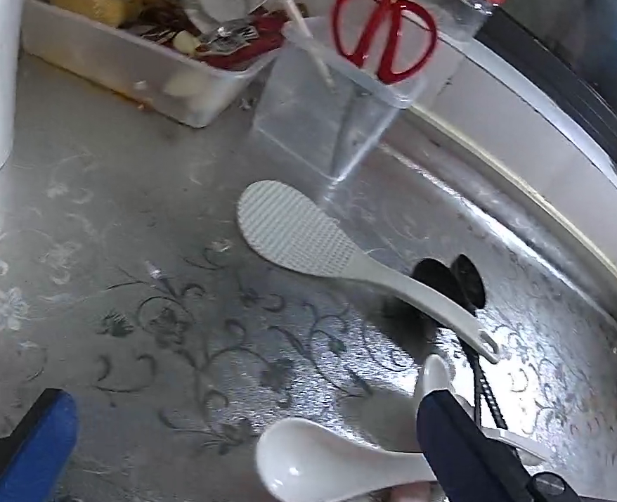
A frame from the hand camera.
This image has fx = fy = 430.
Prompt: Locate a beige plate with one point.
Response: no beige plate in view

Prompt: Find the real distance, not the image one, between the patterned steel counter at (133,296) and pixel (419,50). Report lengths in cm.
Response: 30.6 cm

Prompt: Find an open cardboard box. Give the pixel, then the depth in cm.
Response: not in this picture

Prompt: Depth reading at the white soup spoon at (320,470)? Report lengths in cm.
Response: 17.2 cm

Prompt: Find a rice paddle. Give the pixel, then the depth in cm.
Response: (315,242), 27.6 cm

